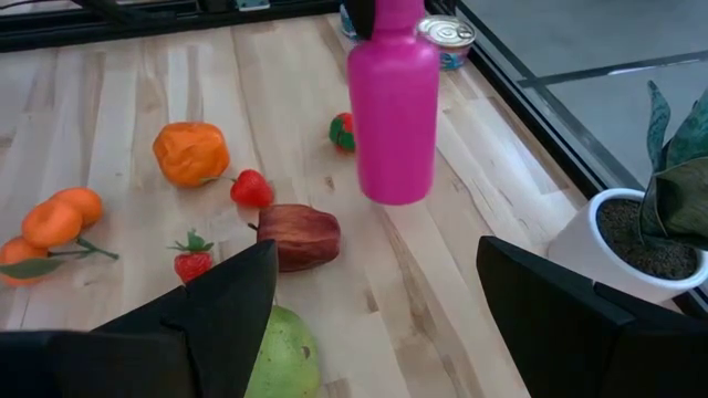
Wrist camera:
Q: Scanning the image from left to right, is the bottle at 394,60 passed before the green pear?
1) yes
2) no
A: 2
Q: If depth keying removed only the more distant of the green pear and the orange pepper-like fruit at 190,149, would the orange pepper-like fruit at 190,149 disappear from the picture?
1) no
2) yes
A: 2
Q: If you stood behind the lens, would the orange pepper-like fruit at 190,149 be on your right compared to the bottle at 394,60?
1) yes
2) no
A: 2
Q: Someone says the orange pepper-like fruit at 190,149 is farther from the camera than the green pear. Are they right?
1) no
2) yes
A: 2
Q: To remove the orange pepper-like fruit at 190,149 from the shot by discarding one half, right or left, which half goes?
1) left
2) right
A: 1
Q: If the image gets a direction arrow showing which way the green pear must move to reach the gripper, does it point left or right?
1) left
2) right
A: 2
